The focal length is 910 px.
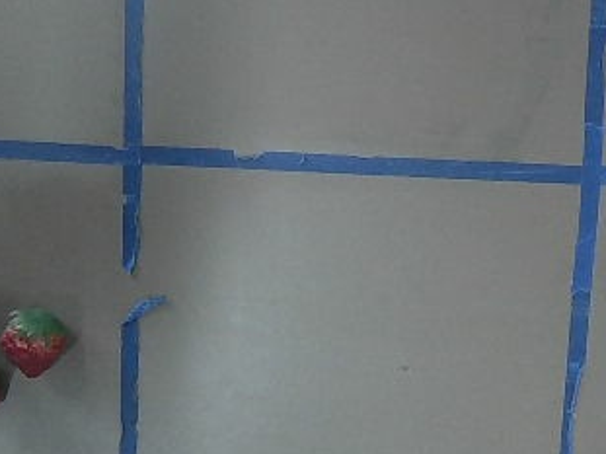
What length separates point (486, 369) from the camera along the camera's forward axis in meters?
0.48

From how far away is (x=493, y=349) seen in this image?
47.5 centimetres

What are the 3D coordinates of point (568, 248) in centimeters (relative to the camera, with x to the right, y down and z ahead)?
(13.9, 1.1, 46.5)

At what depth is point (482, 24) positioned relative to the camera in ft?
1.52

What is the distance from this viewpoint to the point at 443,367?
48.1 centimetres

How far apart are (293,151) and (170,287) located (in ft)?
0.33

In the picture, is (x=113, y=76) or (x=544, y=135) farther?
(x=113, y=76)

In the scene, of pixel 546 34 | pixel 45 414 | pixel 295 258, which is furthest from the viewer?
pixel 45 414

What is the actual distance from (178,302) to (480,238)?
167 mm

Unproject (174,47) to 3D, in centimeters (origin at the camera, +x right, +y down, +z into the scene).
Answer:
(-6.6, -9.3, 49.2)

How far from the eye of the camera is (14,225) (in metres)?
0.52

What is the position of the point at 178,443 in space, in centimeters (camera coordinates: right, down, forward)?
(-6.8, 12.0, 50.9)

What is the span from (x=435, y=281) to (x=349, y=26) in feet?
0.46

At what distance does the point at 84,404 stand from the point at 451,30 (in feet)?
0.93

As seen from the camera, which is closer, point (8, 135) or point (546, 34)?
point (546, 34)

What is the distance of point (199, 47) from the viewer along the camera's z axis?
49.0cm

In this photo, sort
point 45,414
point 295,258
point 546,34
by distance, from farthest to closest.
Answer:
point 45,414, point 295,258, point 546,34

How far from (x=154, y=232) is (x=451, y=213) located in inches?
6.26

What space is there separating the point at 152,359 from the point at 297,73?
6.84 inches

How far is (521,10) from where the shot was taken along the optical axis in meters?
0.46

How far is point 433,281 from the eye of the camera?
0.48 m

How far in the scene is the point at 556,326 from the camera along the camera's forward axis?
1.538 feet

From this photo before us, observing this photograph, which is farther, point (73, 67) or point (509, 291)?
point (73, 67)
